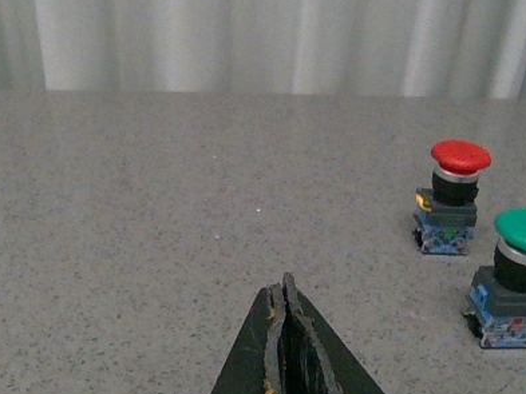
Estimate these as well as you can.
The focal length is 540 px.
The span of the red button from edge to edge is 3.6 cm.
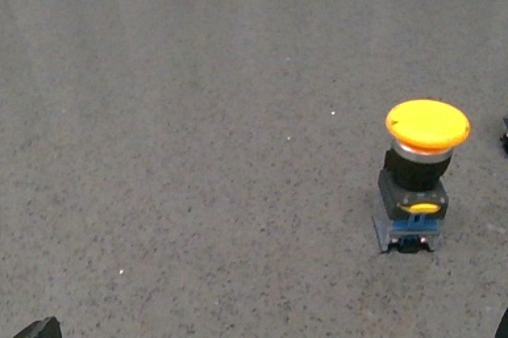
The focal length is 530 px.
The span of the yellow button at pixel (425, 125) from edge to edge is 3.8 cm.
